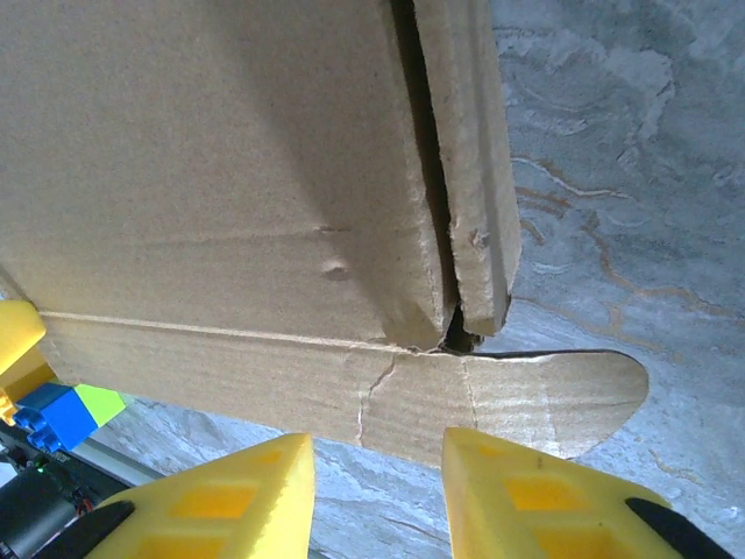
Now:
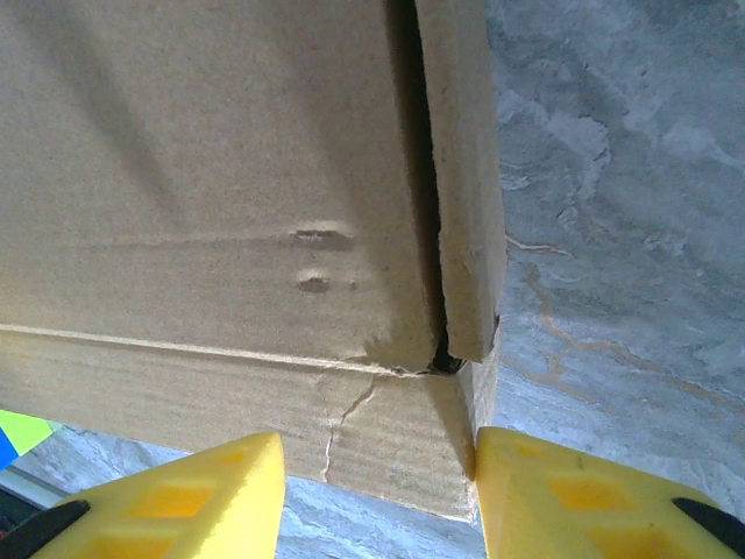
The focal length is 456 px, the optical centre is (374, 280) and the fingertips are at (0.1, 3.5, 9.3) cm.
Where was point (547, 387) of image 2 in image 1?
[609, 338]
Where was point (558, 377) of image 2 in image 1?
[620, 328]
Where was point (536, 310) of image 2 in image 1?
[595, 259]
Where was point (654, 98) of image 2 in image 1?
[724, 21]
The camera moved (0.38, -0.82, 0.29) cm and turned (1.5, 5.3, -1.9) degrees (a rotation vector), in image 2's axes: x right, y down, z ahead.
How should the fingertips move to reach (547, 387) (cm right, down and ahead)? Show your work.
Same point in image 1: (609, 338)
Lens distortion: small
Corrected for the turn = (609, 338) rotated by (-1.5, -5.3, 1.9) degrees = (557, 354)
Disparity in y = 354 - 387 = -33 px
Pixels from centre = 354 - 280 = 74 px
Depth = (focal length * move down - pixels from centre * move ahead) / disparity = (456 * (-0.82) - 74 * 0.29) / (-33) = (-373.92 - 21.46) / (-33) = -395.38 / (-33) = 12.0 cm
Right of the camera = (x - centre x) * depth / focal length = (547 - 374) * 12.0 / 456 = 4.6 cm
Down from the camera = (y - centre y) * depth / focal length = (387 - 280) * 12.0 / 456 = 2.8 cm
From the fingertips = (right, down, depth) - fingertips = (4.6, 2.8, 12.0) - (0.1, 3.5, 9.3) = (4.5, -0.7, 2.7) cm
Would closing now pinch that exact spot? no
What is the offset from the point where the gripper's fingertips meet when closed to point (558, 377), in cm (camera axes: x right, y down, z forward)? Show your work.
Same point in image 1: (620, 328)
Lens distortion: small
Corrected for the turn = (620, 328) rotated by (-1.5, -5.3, 1.9) degrees = (567, 345)
Disparity in y = 345 - 377 = -32 px
Pixels from centre = 345 - 280 = 65 px
Depth = (focal length * move down - pixels from centre * move ahead) / disparity = (456 * (-0.82) - 65 * 0.29) / (-32) = (-373.92 - 18.85) / (-32) = -392.77 / (-32) = 12.3 cm
Right of the camera = (x - centre x) * depth / focal length = (558 - 374) * 12.3 / 456 = 5.0 cm
Down from the camera = (y - centre y) * depth / focal length = (377 - 280) * 12.3 / 456 = 2.6 cm
From the fingertips = (right, down, depth) - fingertips = (5.0, 2.6, 12.3) - (0.1, 3.5, 9.3) = (4.9, -0.9, 3.0) cm
Would closing now pinch that exact spot? no
